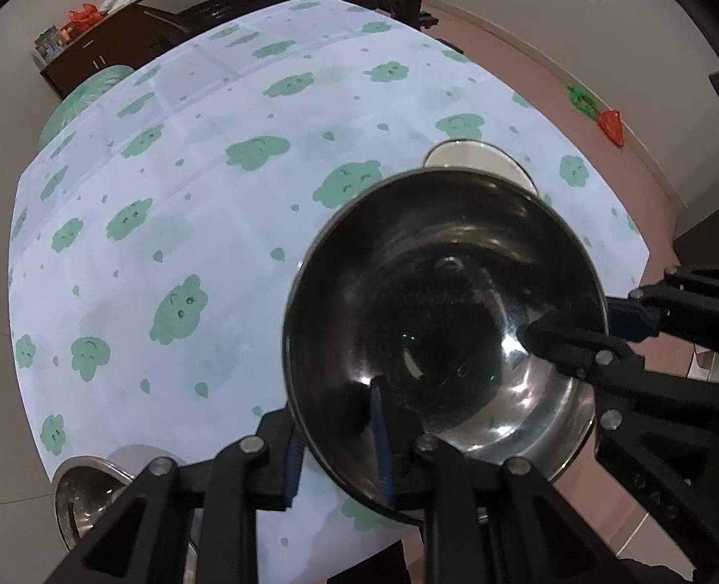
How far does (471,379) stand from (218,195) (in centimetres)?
26.5

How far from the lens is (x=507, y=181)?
0.339ft

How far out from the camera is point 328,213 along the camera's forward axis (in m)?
0.258

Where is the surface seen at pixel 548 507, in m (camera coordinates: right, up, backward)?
(0.047, -0.051, -0.048)

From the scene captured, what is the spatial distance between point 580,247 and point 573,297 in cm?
2.4

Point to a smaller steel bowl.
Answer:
(83, 496)

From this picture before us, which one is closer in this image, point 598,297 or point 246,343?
point 598,297

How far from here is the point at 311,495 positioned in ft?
0.612

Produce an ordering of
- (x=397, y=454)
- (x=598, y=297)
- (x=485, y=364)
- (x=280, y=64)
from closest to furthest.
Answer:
(x=397, y=454)
(x=598, y=297)
(x=485, y=364)
(x=280, y=64)

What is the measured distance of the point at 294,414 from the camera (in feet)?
0.275

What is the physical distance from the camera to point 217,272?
23.8cm

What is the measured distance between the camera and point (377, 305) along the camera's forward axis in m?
0.128

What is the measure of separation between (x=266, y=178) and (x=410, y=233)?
0.200 metres

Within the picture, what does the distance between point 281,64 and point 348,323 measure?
41.1 cm

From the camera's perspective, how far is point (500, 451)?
0.111 m

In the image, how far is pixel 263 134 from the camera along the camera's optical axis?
28.5cm

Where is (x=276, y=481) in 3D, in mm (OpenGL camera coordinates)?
(-21, -48, -64)

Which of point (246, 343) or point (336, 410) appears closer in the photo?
point (336, 410)
